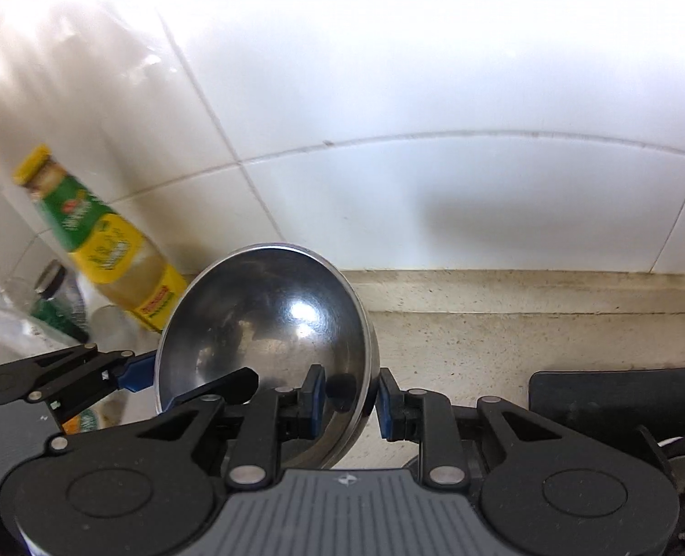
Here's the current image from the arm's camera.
What's the range from the camera to the spot at pixel (292, 295) (meters)?
0.162 meters
From where this photo was taken, how far away is the spot at pixel (587, 214) (meters)?
0.189 meters
Camera-to-spot at pixel (113, 52) range (meters)?
0.152 meters
Work out how far the spot at pixel (296, 59) is from the camera's viewpoint. I need it in meters.
0.157 meters
